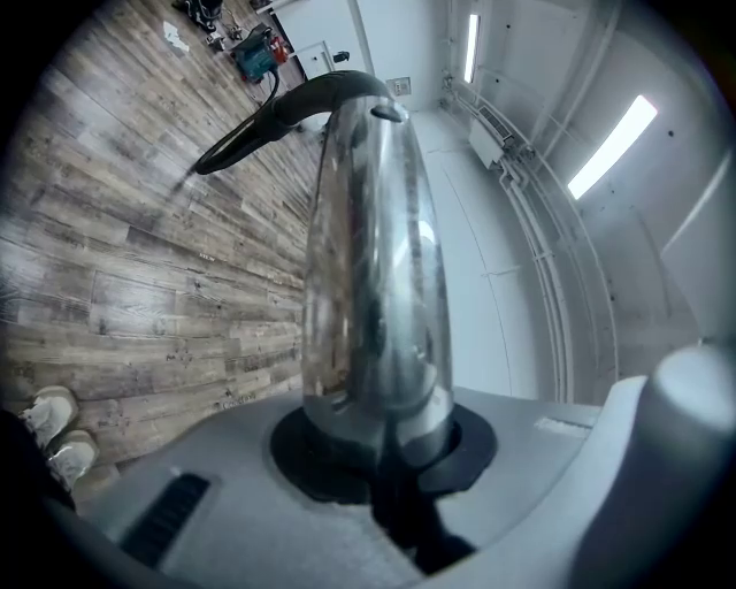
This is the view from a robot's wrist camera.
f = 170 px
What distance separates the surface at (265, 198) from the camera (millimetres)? I'd estimate 1145 millimeters.
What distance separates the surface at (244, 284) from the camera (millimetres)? I'd estimate 874 millimeters.
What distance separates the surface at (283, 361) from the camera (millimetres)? I'd estimate 1055 millimeters.
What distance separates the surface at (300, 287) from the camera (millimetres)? I'd estimate 1491 millimeters.
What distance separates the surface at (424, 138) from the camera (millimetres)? I'd estimate 2893 millimeters.
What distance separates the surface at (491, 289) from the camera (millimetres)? I'd estimate 2184 millimeters.
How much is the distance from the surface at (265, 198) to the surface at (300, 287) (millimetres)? My estimate is 801 millimeters.
